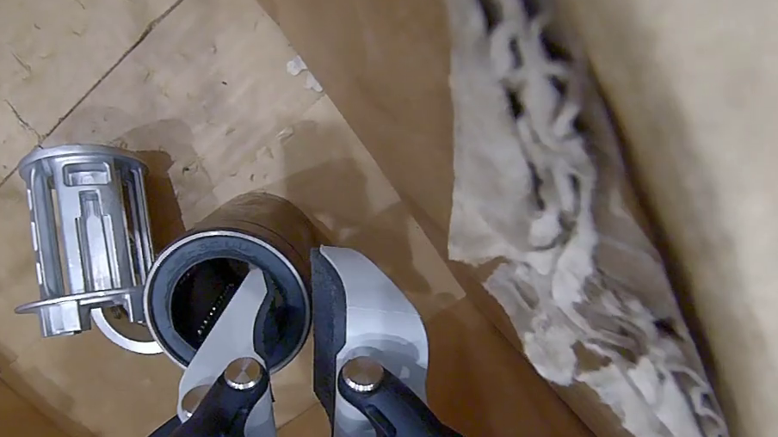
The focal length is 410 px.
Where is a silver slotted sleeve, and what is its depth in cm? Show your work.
Location: (83, 239)
Endpoints: (89, 144), (89, 328)
Span in pixels = 328 - 144 = 184 px
True span: about 6.6 cm
Distance = focal length * true span / span in pixels = 410 * 6.6 / 184 = 14.7 cm
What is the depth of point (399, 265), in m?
0.20
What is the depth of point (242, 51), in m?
0.17
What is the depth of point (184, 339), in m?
0.13
